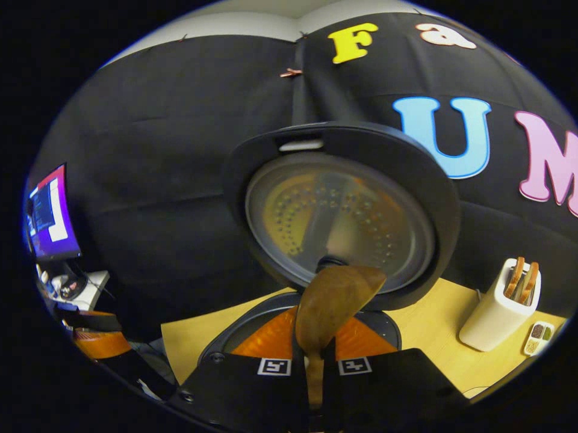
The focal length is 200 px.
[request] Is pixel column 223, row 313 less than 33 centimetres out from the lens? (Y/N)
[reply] N
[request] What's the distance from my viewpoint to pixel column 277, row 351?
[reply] 7.4 centimetres
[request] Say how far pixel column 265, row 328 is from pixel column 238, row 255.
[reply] 103.8 centimetres
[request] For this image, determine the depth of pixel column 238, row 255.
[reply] 108.3 centimetres
